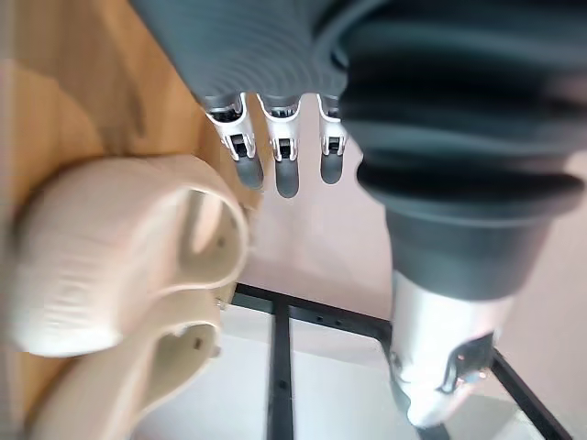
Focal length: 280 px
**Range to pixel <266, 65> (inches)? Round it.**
3in

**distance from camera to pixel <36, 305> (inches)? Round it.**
4in

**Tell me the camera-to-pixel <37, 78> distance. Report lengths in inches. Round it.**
3in

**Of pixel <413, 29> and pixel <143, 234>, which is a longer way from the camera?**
Pixel <143, 234>

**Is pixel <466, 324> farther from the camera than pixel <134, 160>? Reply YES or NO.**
NO

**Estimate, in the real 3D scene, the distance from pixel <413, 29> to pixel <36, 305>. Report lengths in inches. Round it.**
6in

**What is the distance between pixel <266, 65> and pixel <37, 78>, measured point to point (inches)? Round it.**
3in

